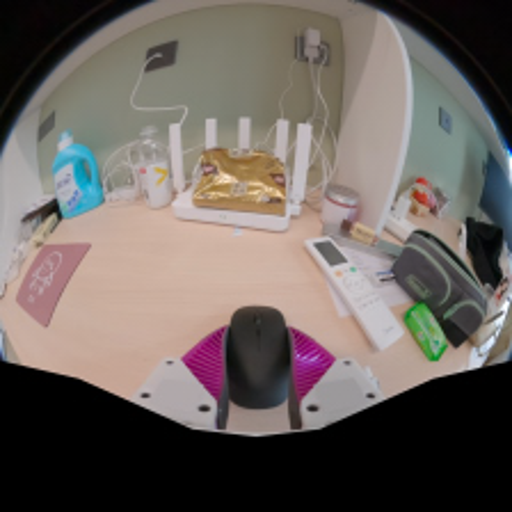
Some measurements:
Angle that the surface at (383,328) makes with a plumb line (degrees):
87
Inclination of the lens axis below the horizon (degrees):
41
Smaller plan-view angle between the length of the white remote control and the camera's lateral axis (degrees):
69
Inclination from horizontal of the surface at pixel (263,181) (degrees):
62
